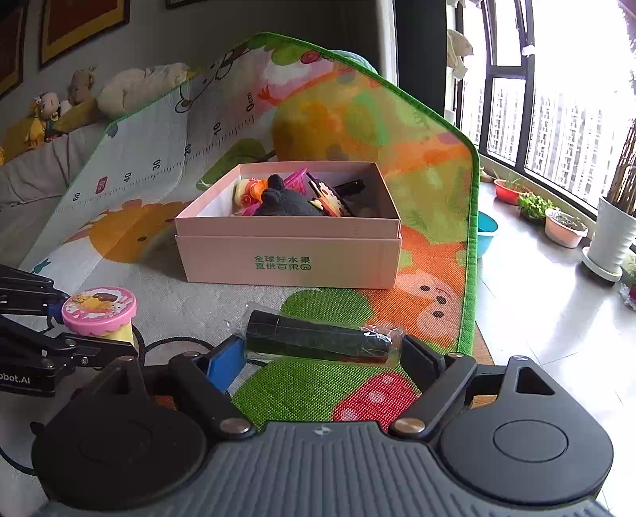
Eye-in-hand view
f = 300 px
measured depth of the point at (516, 113) (millimeters):
2152
closer one (the dark plush toy near (288, 203), the point at (443, 213)):
dark plush toy near (288, 203)
the point at (142, 265) camera distance (millimeters):
304
range to the point at (538, 181) (millimeters):
1979
